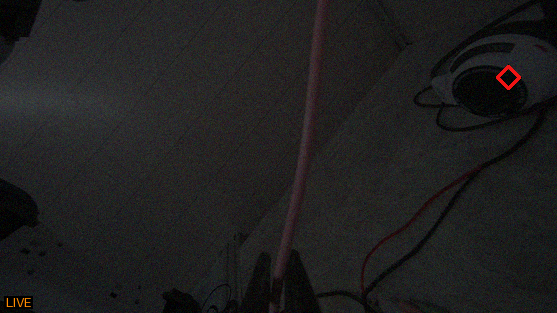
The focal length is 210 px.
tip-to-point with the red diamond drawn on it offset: Right: 24cm, then up: 5cm, then forward: 16cm
